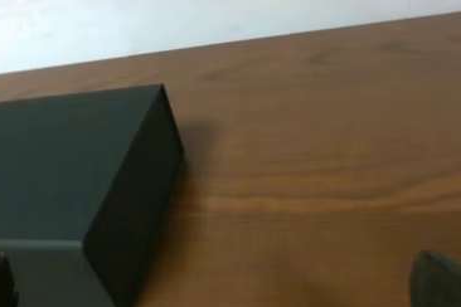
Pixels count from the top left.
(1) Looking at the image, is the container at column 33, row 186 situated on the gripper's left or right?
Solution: Hmm, left.
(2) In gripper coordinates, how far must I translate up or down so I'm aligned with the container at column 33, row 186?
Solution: The gripper should go 3 inches down.
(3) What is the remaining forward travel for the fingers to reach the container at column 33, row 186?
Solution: 7 inches ahead.
